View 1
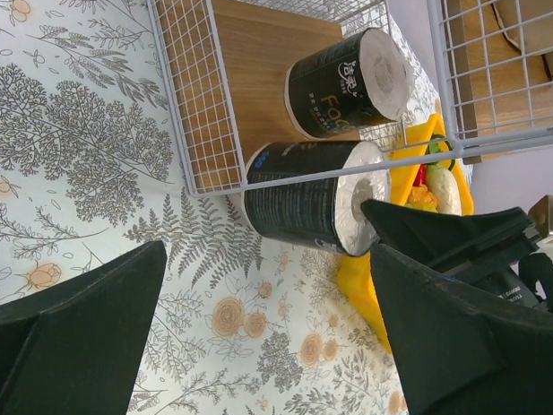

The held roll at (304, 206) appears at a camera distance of 28.3 cm.
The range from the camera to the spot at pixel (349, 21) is 54.5 cm.
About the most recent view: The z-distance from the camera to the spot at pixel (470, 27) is 15.9 cm.
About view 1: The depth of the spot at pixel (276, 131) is 40.1 cm.
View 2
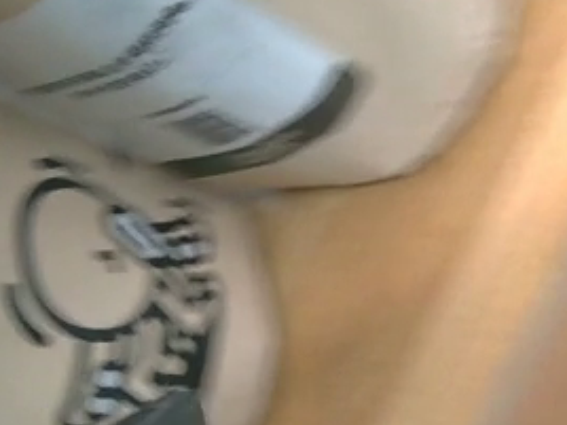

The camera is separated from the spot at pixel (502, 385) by 18.2 cm.
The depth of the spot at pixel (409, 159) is 20.6 cm.
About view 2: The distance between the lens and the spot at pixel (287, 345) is 21.8 cm.
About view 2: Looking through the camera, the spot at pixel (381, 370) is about 19.8 cm away.
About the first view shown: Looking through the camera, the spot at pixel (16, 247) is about 23.7 cm away.
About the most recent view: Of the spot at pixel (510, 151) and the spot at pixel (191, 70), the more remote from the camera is the spot at pixel (510, 151).
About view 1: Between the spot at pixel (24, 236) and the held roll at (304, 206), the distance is 20.4 cm.
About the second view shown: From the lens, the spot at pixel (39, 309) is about 16.6 cm away.
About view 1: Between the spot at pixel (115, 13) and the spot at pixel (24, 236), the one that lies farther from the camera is the spot at pixel (115, 13).
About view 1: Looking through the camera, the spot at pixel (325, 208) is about 27.0 cm away.
